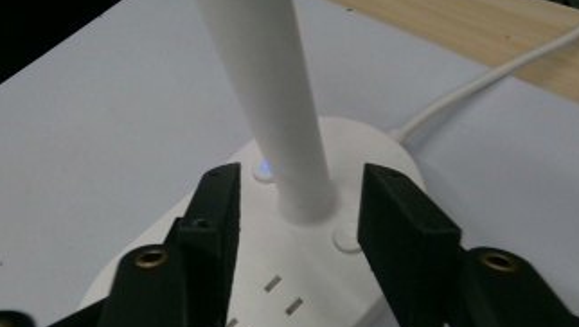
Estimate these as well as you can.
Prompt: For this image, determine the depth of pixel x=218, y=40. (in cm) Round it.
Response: 10cm

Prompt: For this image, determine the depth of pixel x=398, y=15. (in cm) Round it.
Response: 31cm

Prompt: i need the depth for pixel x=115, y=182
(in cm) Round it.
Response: 25cm

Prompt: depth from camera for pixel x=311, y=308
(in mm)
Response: 152mm

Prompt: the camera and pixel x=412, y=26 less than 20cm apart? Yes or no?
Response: no

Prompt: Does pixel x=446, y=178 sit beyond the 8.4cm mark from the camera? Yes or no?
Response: yes

